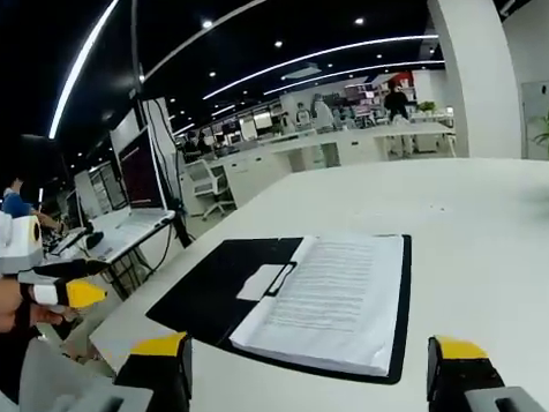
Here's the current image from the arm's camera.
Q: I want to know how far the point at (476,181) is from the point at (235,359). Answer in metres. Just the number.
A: 0.82
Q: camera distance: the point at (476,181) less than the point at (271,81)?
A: Yes
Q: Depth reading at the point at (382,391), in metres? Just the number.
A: 0.18
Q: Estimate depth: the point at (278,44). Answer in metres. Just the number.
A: 3.96
